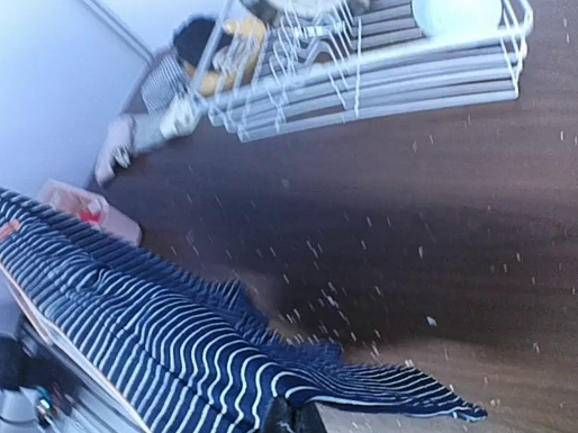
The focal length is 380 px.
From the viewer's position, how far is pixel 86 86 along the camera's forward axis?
0.77 meters

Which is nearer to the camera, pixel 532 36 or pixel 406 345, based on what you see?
pixel 406 345

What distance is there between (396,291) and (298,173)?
19.6cm

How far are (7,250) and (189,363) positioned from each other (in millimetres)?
157

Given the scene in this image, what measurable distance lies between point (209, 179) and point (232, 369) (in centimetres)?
43.8

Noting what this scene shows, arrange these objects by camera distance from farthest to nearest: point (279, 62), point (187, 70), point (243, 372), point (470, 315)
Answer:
point (187, 70) > point (279, 62) > point (470, 315) > point (243, 372)

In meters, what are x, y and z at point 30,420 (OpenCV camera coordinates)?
(-0.478, 0.382, 0.528)

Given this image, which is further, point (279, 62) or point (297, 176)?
point (279, 62)

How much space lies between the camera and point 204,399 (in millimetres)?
124

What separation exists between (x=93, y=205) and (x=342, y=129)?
38.3cm

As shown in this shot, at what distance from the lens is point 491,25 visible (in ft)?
1.16

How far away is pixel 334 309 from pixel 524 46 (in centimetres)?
39.9

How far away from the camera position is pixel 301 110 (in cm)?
51.4

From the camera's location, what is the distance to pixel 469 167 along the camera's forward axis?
363mm

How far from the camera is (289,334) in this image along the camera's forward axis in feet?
1.27

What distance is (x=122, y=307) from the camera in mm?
170

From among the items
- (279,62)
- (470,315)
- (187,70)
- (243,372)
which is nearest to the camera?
(243,372)

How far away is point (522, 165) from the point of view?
333mm

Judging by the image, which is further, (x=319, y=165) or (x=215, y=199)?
(x=215, y=199)

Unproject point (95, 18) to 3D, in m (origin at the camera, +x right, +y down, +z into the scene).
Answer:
(-0.473, -0.479, 0.760)

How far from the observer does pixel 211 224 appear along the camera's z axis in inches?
20.03

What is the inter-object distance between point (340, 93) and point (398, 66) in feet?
0.28

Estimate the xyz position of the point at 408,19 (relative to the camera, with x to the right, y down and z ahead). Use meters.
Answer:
(0.172, -0.281, 0.480)
